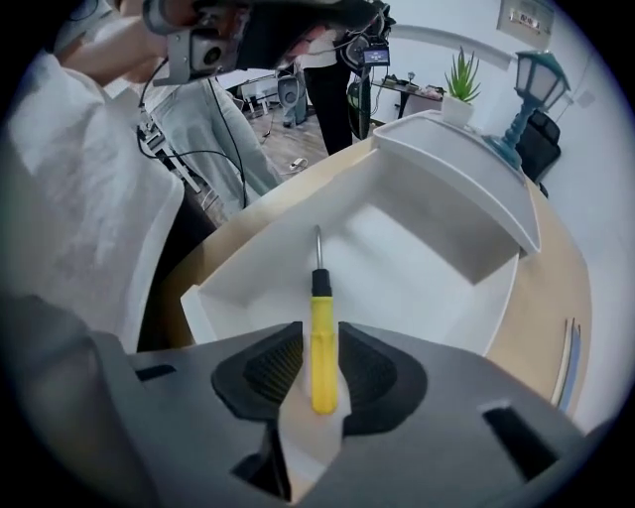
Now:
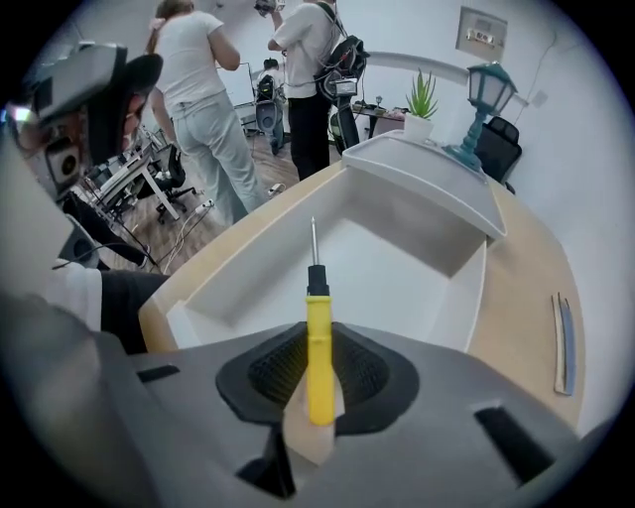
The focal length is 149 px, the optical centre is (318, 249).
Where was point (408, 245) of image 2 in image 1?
[434, 241]
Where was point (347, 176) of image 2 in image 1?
[377, 157]
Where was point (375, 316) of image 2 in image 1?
[390, 313]
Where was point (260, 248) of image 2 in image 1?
[277, 233]
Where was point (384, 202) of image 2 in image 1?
[414, 191]
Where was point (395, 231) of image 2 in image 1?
[422, 224]
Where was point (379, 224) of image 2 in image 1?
[406, 214]
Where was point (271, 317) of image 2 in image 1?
[285, 302]
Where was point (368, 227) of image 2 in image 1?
[394, 216]
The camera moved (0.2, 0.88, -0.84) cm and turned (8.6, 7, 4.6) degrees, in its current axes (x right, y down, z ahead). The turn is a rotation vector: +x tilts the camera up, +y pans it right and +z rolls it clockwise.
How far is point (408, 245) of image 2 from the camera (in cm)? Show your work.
Same point in image 1: (434, 241)
Lens distortion: too large to triangulate
Depth by eye ≈ 16.3 cm
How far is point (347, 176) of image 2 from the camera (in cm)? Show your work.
Same point in image 1: (377, 157)
Lens distortion: too large to triangulate
Depth by eye ≈ 15.8 cm
